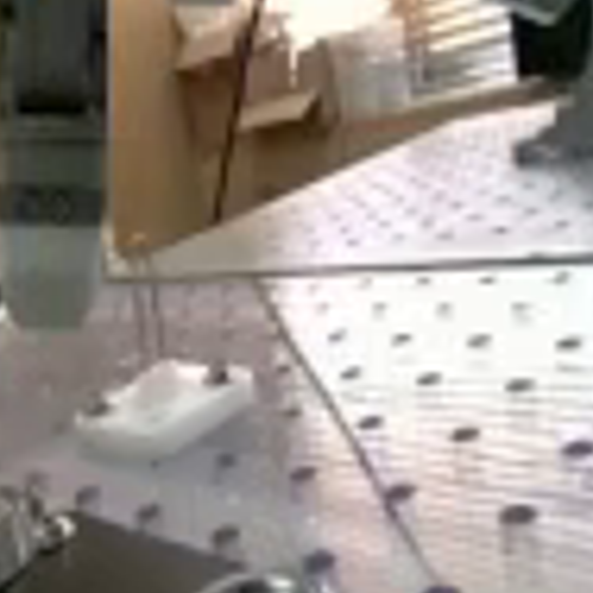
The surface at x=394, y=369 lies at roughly 24.1 centimetres from the camera.
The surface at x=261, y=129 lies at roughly 323.3 centimetres from the camera.
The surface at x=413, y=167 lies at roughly 58.4 centimetres from the camera.
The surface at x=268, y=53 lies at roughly 329.8 centimetres from the camera.
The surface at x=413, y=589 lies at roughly 14.3 centimetres from the camera.
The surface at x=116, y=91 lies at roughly 324.0 centimetres from the camera.
